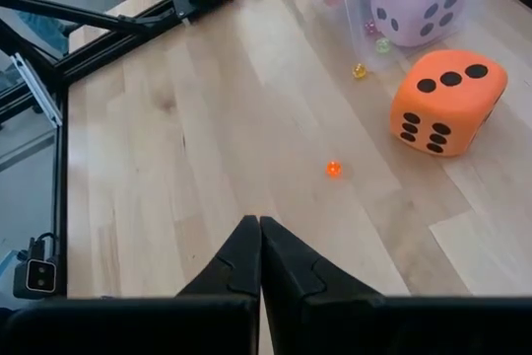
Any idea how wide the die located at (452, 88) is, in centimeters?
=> 8.1
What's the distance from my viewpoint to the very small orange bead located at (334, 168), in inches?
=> 15.2
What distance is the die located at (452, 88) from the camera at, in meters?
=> 0.300
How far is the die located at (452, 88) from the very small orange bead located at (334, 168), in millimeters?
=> 142
